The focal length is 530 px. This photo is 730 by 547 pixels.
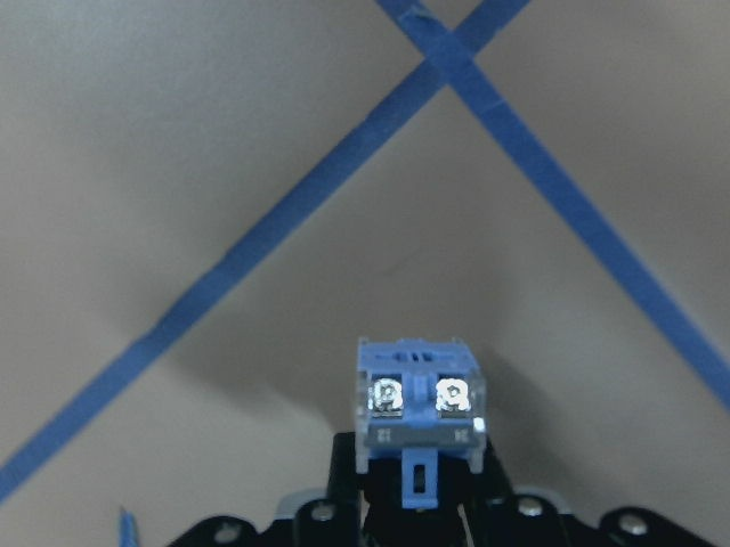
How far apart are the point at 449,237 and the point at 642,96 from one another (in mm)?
73

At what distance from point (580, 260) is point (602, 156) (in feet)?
0.109

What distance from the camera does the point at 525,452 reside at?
0.181m

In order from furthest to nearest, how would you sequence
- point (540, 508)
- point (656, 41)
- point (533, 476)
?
point (533, 476) > point (656, 41) > point (540, 508)

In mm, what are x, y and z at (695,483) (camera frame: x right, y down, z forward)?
(113, 72, 182)

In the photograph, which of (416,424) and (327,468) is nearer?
(416,424)

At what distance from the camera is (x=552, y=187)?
0.168m

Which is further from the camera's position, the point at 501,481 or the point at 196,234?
the point at 196,234

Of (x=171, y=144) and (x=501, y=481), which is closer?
(x=501, y=481)

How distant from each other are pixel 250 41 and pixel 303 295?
8.1 centimetres

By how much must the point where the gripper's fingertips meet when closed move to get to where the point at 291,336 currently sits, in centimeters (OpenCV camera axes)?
(-3.8, -3.7, 1.5)

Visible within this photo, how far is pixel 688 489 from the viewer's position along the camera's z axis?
0.182m

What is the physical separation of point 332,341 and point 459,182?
0.216 feet

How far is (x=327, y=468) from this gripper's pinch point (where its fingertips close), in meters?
0.035

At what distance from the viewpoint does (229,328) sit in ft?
0.574

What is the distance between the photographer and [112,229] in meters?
0.171

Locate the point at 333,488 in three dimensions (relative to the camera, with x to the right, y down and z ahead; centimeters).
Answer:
(-0.8, 5.1, 12.6)

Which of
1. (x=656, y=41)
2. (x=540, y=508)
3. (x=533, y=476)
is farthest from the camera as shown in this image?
(x=533, y=476)

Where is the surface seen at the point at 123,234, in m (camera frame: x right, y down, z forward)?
(-0.079, -0.013, 0.172)

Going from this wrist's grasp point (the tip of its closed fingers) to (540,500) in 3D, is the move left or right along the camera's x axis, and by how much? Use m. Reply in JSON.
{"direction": "right", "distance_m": 0.025}

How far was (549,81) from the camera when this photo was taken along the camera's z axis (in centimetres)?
16.3

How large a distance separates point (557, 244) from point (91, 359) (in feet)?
0.520

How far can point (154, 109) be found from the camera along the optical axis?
6.55 inches

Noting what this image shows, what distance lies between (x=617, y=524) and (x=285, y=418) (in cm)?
10.8

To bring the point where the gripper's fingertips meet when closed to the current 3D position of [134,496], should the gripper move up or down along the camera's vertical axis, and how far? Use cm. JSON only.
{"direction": "down", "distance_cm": 2.0}

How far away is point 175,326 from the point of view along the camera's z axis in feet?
0.575

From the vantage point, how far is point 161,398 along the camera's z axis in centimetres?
17.9
